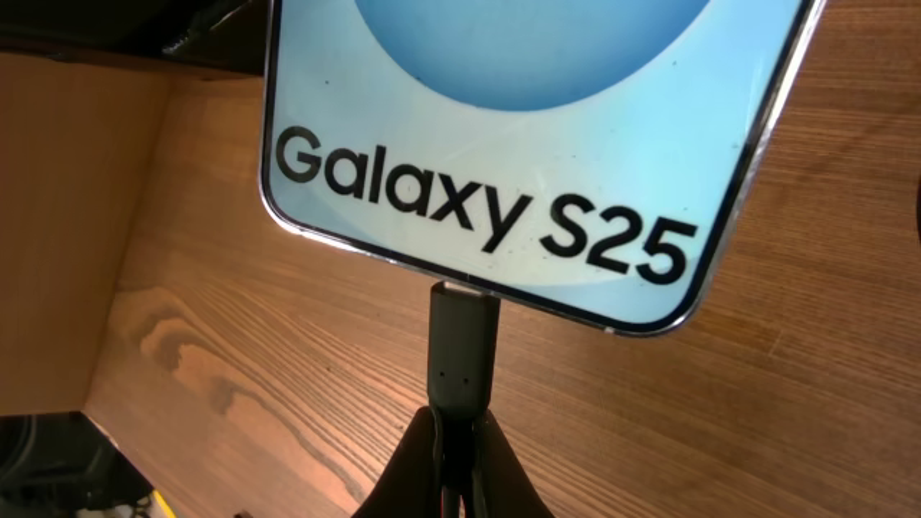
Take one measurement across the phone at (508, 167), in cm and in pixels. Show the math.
Real span ≈ 7.0 cm
Edge pixels: (262, 167), (756, 167)
Apparent span = 756 - 262 = 494 px
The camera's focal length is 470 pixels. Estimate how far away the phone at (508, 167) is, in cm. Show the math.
Distance from the camera = focal length · real span / apparent span = 470 · 7.0 / 494 = 6.7 cm
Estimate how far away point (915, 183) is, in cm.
26.7
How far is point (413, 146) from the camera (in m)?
0.067
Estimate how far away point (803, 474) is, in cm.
27.4
